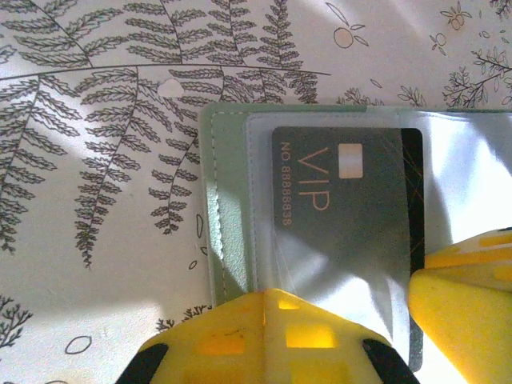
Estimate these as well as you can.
Operator: My fingers need to get to the dark card at [349, 183]. Left or right, up or down, forward or back, by how much each? A rough figure will do.
Robot: right 3 centimetres, up 3 centimetres and forward 2 centimetres
